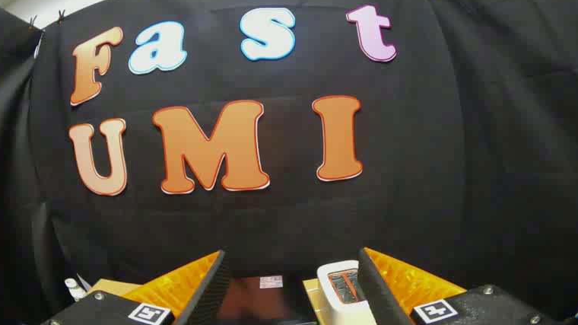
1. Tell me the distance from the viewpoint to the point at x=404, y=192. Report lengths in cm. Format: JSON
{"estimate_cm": 79.8}
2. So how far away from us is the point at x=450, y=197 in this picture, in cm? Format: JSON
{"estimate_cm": 79.6}
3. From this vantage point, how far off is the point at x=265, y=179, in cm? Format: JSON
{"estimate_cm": 73.3}
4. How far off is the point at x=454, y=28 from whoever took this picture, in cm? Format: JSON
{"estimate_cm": 69.3}
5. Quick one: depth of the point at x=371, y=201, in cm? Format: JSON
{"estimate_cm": 78.8}
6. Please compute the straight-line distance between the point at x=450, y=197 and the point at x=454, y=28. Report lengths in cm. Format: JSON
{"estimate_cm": 77.9}
